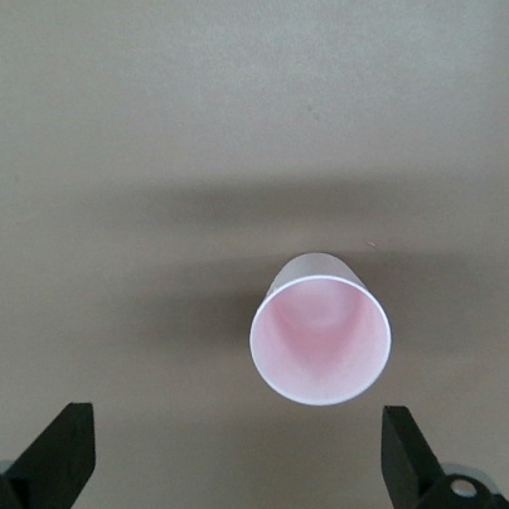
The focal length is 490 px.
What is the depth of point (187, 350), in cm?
35.7
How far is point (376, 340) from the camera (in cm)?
27.7
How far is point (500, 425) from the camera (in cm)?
35.9
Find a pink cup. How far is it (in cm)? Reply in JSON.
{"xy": [319, 330], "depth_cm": 34.0}
